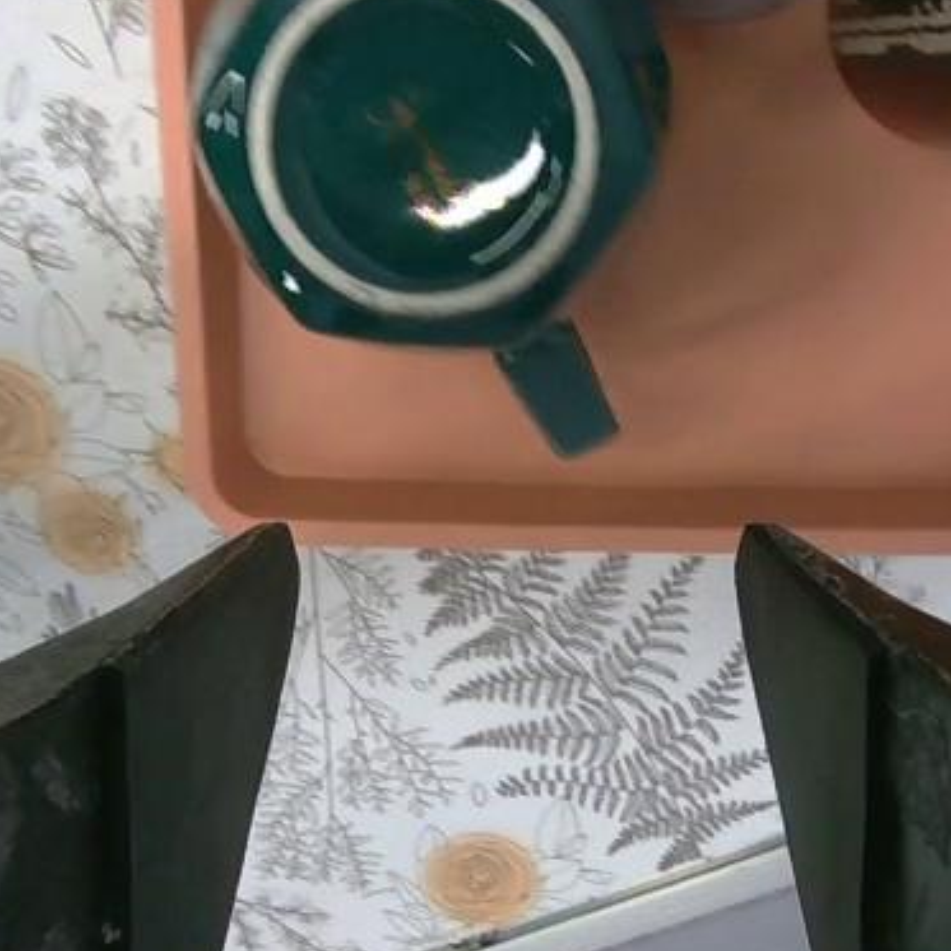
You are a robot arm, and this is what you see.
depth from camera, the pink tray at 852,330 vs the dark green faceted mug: farther
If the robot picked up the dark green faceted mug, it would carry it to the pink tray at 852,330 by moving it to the right in the frame.
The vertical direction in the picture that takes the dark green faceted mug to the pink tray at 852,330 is down.
